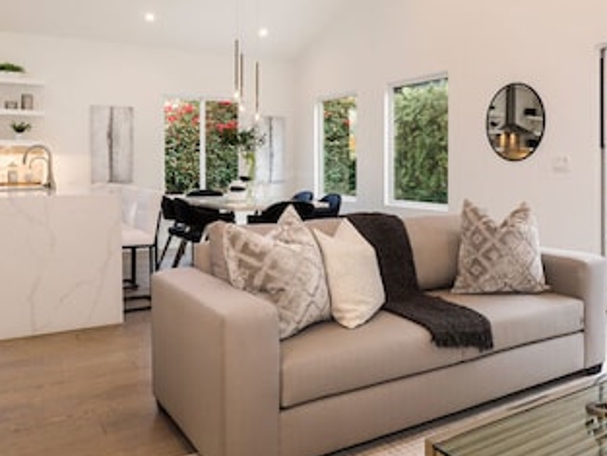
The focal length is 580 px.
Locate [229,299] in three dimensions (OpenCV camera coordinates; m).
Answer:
(-0.26, 0.26, 2.26)

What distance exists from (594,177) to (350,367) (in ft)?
9.90

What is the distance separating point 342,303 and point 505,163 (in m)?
3.06

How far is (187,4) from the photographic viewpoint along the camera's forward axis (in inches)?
269

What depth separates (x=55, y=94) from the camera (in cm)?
742

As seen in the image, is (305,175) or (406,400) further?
(305,175)

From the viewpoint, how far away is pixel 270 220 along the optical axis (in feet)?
16.3

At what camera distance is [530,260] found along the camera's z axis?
2.98 m

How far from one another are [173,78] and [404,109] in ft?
11.0

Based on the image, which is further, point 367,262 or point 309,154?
point 309,154

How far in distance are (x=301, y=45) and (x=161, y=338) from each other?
245 inches

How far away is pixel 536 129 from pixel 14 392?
13.3 ft

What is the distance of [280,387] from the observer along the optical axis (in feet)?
7.16

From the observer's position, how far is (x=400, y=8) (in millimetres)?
6142

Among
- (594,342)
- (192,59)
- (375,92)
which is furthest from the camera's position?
(192,59)

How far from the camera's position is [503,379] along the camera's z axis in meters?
2.69

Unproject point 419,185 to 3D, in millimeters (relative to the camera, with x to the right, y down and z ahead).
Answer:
(1317, -484, 6315)

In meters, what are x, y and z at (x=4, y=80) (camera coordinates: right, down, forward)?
(-3.35, -1.73, 7.03)

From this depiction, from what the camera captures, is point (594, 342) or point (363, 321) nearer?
point (363, 321)

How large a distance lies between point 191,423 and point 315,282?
28.5 inches

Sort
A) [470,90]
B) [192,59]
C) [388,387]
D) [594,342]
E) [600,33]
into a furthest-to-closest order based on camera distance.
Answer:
[192,59]
[470,90]
[600,33]
[594,342]
[388,387]

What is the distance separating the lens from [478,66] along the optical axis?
17.0 feet

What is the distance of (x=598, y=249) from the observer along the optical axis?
4.28m
